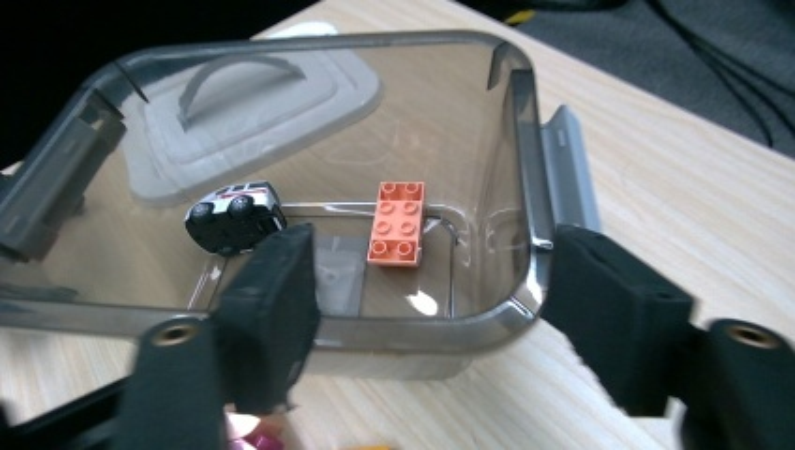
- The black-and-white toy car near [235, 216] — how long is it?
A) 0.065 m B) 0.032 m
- A
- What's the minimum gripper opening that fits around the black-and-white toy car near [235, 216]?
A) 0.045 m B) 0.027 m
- A
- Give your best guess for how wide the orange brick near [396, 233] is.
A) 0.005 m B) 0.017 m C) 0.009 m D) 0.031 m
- D
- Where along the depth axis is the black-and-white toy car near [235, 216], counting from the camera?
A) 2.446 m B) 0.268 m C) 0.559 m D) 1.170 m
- B
